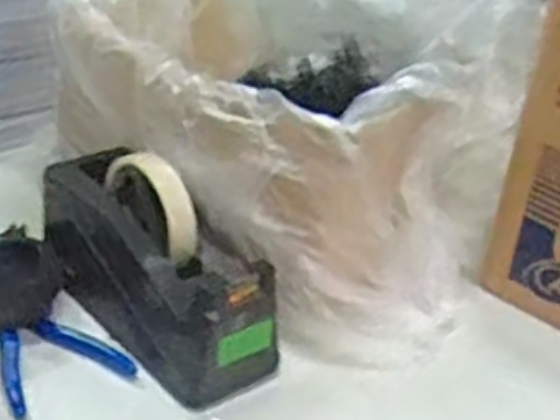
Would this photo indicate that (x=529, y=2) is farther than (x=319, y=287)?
Yes

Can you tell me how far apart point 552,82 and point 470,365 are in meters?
0.207

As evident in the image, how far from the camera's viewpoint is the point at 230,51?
854 mm

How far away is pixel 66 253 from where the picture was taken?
0.705 m

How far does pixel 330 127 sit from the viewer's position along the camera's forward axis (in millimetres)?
627

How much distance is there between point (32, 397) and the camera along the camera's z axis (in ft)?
2.022

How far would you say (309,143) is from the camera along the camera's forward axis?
24.68 inches

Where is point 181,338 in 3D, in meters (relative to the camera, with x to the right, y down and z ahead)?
(-0.064, 0.083, 0.625)

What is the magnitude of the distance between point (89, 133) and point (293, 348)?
0.803ft

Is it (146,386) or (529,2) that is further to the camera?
(529,2)

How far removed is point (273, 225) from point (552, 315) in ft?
0.767

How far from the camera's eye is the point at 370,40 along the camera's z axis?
858 millimetres

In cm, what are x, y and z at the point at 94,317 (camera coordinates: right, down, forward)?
(-13.3, 7.7, 69.2)

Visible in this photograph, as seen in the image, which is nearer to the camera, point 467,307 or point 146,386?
point 146,386

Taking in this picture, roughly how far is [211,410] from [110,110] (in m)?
0.227

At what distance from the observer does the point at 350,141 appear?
2.056 ft

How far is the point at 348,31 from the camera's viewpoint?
86.7 centimetres

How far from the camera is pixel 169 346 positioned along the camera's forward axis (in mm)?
635

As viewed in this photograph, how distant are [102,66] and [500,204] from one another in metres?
0.316

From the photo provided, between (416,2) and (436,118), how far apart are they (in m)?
0.118

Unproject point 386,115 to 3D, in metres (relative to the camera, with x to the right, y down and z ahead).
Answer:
(0.074, -0.066, 0.675)
